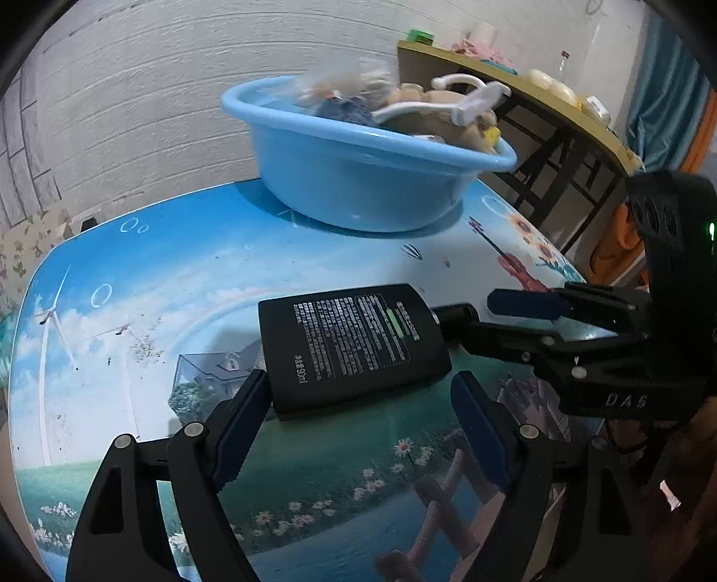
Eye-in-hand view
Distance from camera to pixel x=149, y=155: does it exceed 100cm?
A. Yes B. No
B
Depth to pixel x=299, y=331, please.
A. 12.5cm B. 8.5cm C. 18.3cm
A
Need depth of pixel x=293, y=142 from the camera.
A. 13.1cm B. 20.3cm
A
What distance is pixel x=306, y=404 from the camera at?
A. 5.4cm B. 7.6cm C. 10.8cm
C
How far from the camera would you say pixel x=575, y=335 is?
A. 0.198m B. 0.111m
A
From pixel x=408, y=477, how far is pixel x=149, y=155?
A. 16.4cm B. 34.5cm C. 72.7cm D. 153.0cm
C
